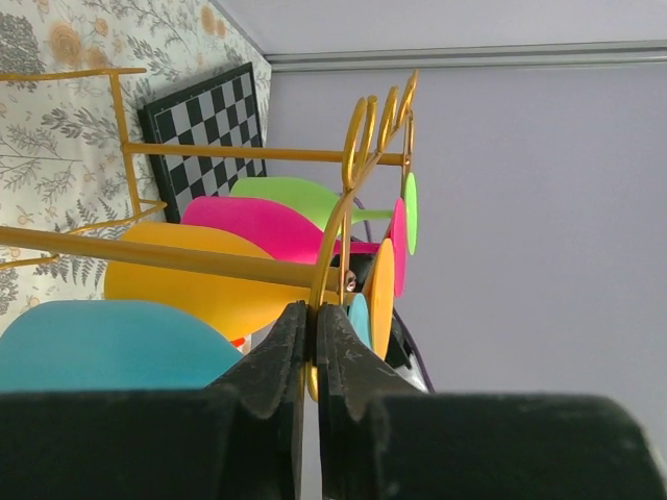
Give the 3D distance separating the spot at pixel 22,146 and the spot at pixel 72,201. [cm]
7.4
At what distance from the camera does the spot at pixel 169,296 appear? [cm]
25.9
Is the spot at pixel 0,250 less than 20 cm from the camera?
no
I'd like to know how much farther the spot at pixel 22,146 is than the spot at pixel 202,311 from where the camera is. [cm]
13.3
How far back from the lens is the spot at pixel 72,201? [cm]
45.1
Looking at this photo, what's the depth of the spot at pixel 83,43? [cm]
45.1
